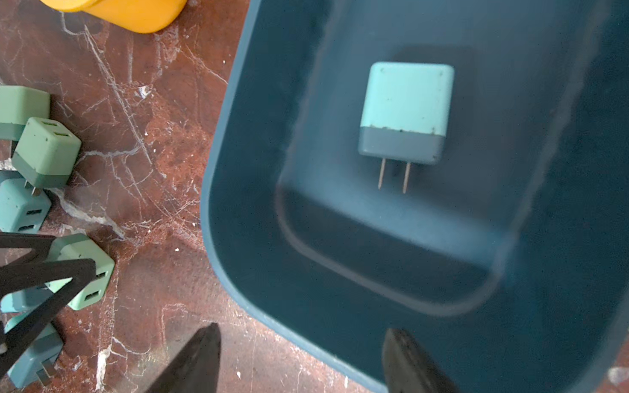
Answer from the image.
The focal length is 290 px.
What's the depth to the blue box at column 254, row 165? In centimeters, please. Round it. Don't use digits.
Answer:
Sixteen centimetres.
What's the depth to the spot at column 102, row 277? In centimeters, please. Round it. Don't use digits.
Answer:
Twenty-four centimetres.
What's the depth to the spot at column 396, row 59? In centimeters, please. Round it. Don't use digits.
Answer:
Seventeen centimetres.
